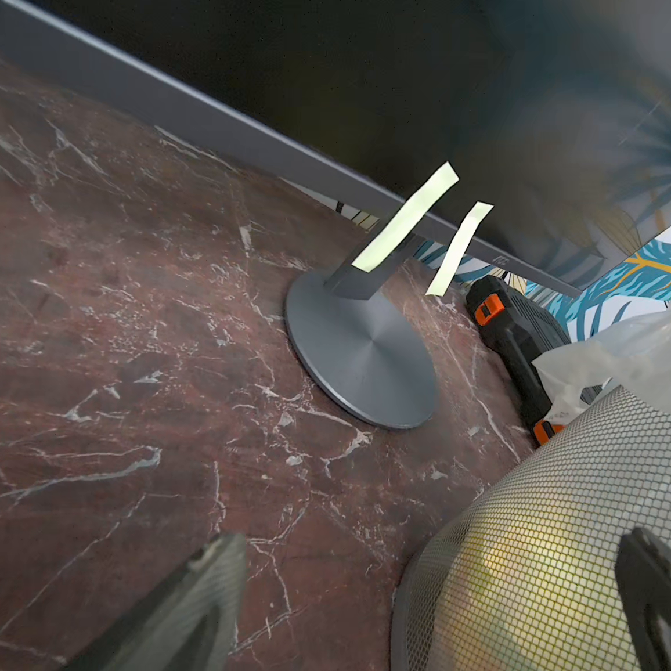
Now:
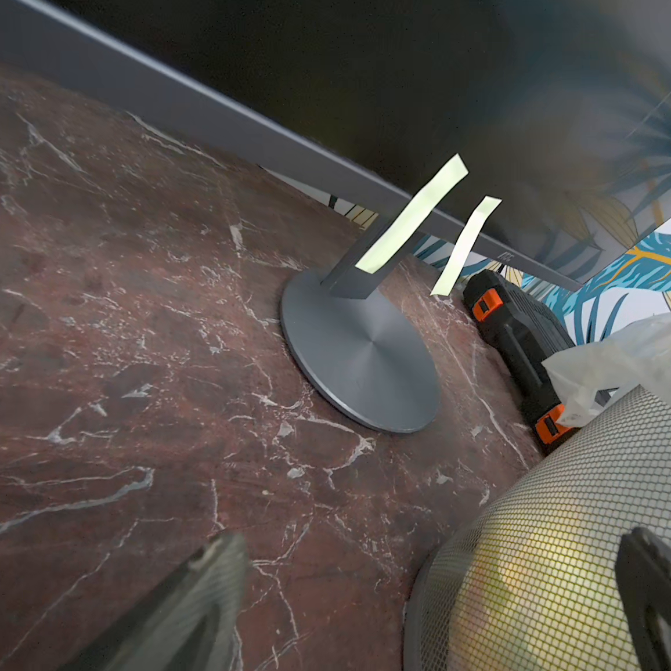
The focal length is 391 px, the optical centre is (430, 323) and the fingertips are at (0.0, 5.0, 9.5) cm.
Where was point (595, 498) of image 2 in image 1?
[572, 487]
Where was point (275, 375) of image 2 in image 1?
[278, 369]
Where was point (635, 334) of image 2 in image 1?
[617, 334]
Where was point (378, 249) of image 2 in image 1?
[373, 250]
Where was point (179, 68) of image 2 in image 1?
[194, 82]
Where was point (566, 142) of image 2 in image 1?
[568, 152]
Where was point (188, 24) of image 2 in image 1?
[204, 46]
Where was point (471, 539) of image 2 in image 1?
[460, 532]
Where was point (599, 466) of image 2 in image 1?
[578, 457]
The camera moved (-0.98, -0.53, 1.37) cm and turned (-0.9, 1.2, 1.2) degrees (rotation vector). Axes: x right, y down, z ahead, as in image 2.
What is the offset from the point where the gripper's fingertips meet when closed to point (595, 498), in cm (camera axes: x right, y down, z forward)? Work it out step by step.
Match in image 1: (572, 487)
Lens distortion: small
With the camera's turn undone = (572, 487) rotated by (0.9, -1.2, -1.2) degrees = (565, 476)
Disparity in x = 565 − 595 = -30 px
Pixels from centre = 565 − 430 = 135 px
Depth = (focal length × move right − pixels from centre × move ahead) / disparity = (391 × (-0.98) − 135 × 1.37) / (-30) = (-383.18 − 184.95) / (-30) = -568.13 / (-30) = 18.9 cm
Right of the camera ≈ 8.0 cm
Down from the camera ≈ 8.0 cm
From the fingertips = (right, down, depth) − fingertips = (8.0, 8.0, 18.9) − (0.0, 5.0, 9.5) = (8.0, 3.0, 9.4) cm
Would the fingertips close on that exact spot? no
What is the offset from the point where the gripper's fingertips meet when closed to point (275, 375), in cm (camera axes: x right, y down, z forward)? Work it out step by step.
Match in image 1: (278, 369)
Lens distortion: small
With the camera's turn undone = (278, 369) rotated by (0.9, -1.2, -1.2) degrees = (270, 366)
Disparity in y = 366 − 375 = -9 px, too small to triangulate
Depth ≈ 31.1 cm
Right of the camera ≈ -12.4 cm
Down from the camera ≈ 3.9 cm
From the fingertips = (right, down, depth) − fingertips = (-12.4, 3.9, 31.1) − (0.0, 5.0, 9.5) = (-12.4, -1.1, 21.6) cm
Would the fingertips close on that exact spot? no
